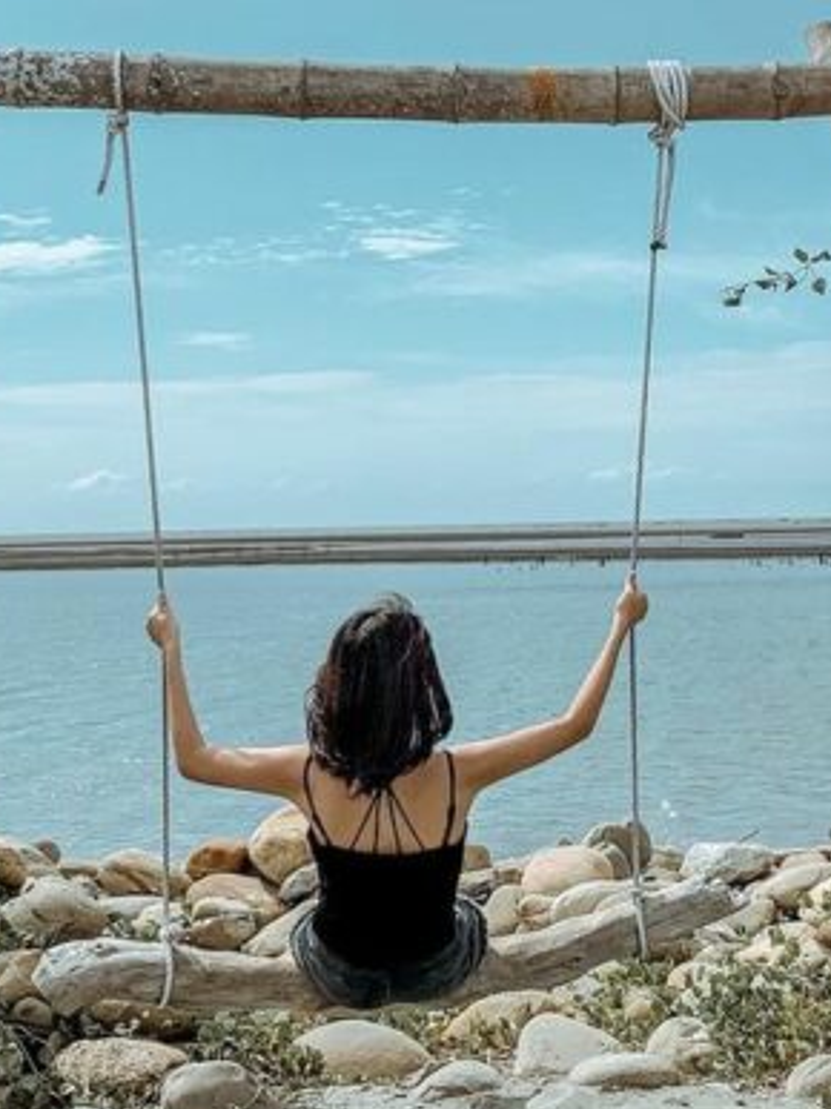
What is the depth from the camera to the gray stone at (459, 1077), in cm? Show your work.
Edges: (416, 1086), (502, 1076)
Actual size across the line of sight ≈ 29.4 cm
Size in the image = √((502 - 416)² + (1086 - 1076)²) = 87 px
Focal length ≈ 1820 px
Distance from the camera = focal length × actual size / size in the image = 1820 × 29.4 / 87 = 615.0 cm
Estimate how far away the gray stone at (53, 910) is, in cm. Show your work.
Edges: (1, 923), (104, 902)
Actual size across the line of sight ≈ 37.3 cm
Size in the image = √((104 - 1)² + (923 - 902)²) = 105 px
Distance from the camera = focal length × actual size / size in the image = 1820 × 37.3 / 105 = 646.5 cm
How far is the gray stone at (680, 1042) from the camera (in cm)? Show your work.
Edges: (644, 1045), (715, 1045)
Actual size across the line of sight ≈ 24.9 cm
Size in the image = 715 - 644 = 71 px
Distance from the camera = focal length × actual size / size in the image = 1820 × 24.9 / 71 = 638.3 cm
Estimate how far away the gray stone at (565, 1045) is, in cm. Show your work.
Edges: (515, 1045), (618, 1045)
Actual size across the line of sight ≈ 36.5 cm
Size in the image = 618 - 515 = 103 px
Distance from the camera = focal length × actual size / size in the image = 1820 × 36.5 / 103 = 645.0 cm
